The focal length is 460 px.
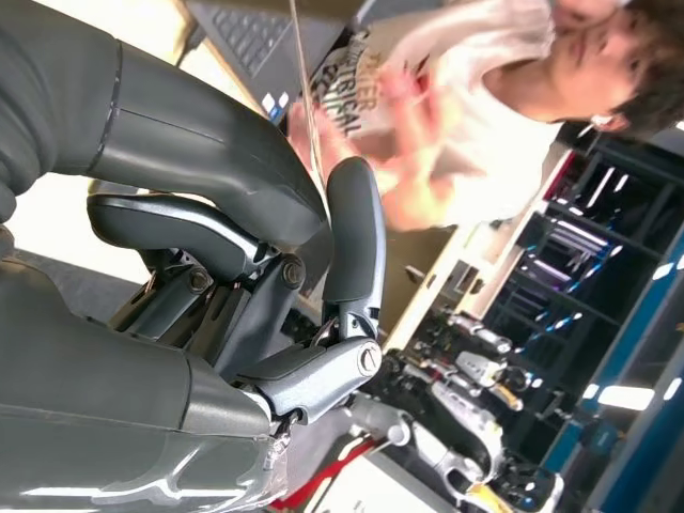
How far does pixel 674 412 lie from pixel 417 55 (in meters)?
3.656

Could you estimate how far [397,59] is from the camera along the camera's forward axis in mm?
873

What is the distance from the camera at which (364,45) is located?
3.007 feet

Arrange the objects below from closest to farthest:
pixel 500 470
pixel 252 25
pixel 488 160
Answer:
pixel 252 25, pixel 488 160, pixel 500 470

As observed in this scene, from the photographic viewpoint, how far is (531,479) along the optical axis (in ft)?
6.054

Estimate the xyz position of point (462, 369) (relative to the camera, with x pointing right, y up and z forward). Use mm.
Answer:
(1113, -1048, 4283)

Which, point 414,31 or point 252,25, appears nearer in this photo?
point 252,25

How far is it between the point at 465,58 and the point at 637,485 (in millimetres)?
3763

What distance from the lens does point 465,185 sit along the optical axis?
0.808m

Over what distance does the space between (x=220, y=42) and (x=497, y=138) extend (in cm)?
49.0

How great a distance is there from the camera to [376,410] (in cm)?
182.6

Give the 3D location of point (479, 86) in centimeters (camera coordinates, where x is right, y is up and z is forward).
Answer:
(23.7, 29.5, 80.2)

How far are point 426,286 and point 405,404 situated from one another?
2.958 ft

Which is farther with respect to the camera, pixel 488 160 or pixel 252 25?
pixel 488 160

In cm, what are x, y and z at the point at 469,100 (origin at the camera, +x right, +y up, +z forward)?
(22.0, 26.9, 80.1)

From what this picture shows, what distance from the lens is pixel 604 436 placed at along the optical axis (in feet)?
11.881

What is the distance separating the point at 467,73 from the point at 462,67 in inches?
0.52

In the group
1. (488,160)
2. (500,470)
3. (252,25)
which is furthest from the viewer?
(500,470)

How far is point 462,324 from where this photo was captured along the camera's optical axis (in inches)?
171.70

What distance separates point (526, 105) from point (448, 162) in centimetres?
15.3

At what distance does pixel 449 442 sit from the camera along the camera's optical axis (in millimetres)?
1805

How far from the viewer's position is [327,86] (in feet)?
3.123

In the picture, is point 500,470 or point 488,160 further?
point 500,470
